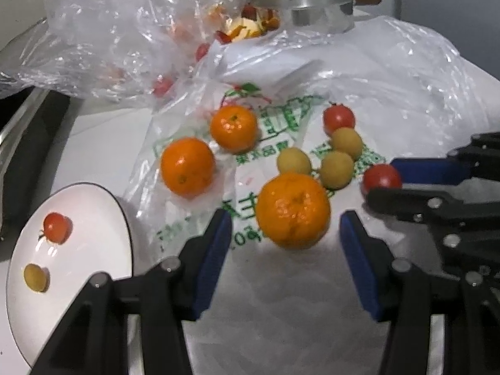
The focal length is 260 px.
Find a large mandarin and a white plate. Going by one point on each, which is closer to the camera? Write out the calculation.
Large mandarin: at (293, 210), depth: about 13.5 cm
White plate: at (89, 199), depth: about 17.0 cm
Depths: 13.5 < 17.0
Answer: large mandarin
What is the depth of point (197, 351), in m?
0.111
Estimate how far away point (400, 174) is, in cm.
16.2
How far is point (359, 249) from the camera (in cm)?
8.6
